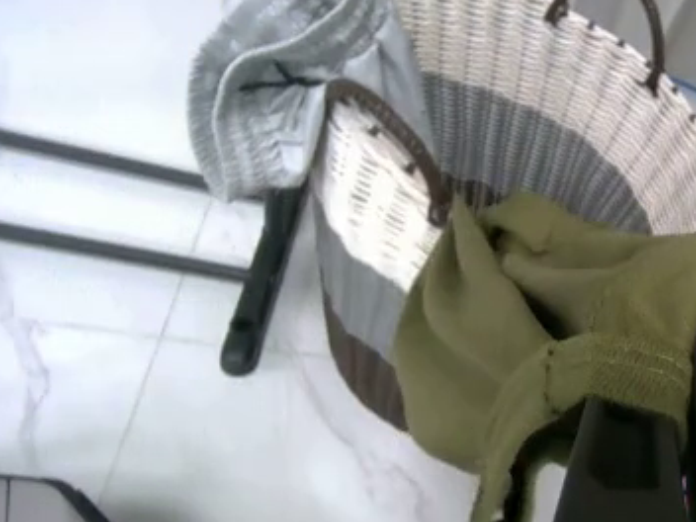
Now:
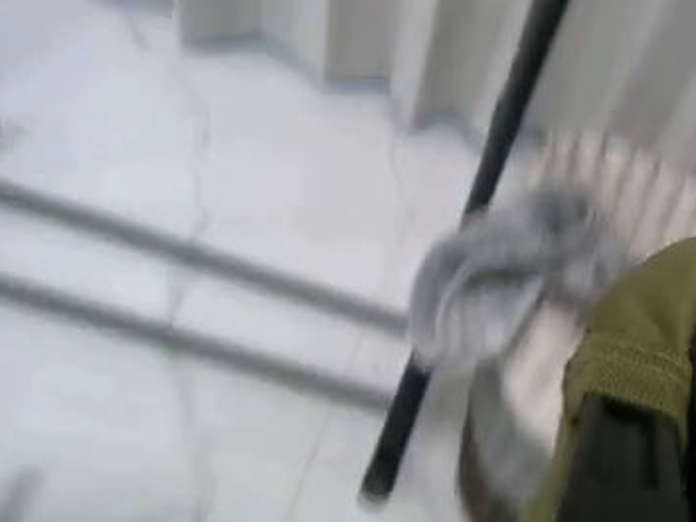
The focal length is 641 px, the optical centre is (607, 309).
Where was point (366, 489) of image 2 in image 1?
[226, 357]
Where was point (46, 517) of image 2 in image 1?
out of view
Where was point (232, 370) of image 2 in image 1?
[55, 252]
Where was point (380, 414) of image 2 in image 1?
[236, 286]
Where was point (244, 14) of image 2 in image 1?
out of view
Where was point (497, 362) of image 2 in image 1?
[306, 185]
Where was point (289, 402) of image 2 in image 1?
[129, 280]
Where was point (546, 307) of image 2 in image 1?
[338, 111]
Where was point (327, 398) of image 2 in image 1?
[173, 273]
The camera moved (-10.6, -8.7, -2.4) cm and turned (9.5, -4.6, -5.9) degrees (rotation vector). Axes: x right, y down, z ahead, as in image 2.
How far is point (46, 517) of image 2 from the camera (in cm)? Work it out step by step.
Same point in image 1: out of view, so can't triangulate
Depth ≈ 69.3 cm
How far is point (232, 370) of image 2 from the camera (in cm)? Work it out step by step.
Same point in image 1: (55, 252)
Lens distortion: too large to triangulate
Depth ≈ 87.2 cm
